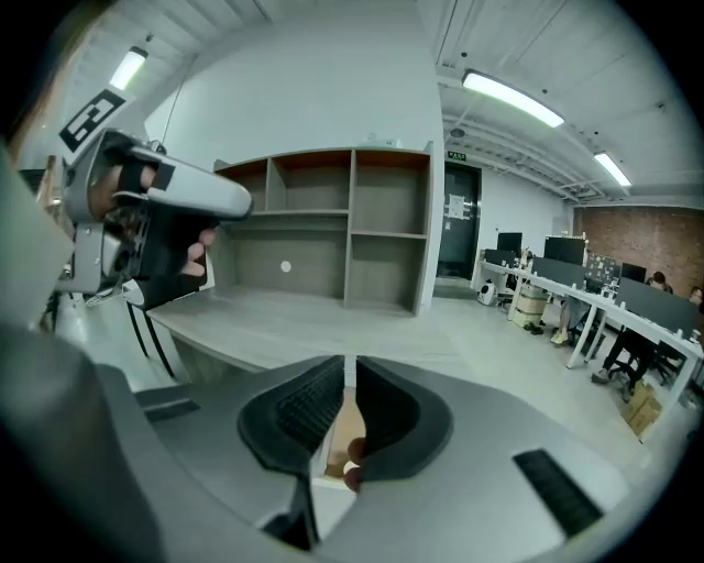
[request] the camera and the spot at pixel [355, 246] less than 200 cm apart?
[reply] yep
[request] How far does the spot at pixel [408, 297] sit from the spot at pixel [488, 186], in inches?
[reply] approx. 143.0 in
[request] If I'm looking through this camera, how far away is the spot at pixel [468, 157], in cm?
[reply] approx. 222.1 cm
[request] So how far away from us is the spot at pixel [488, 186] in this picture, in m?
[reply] approx. 2.459 m
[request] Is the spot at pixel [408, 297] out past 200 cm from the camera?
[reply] nope
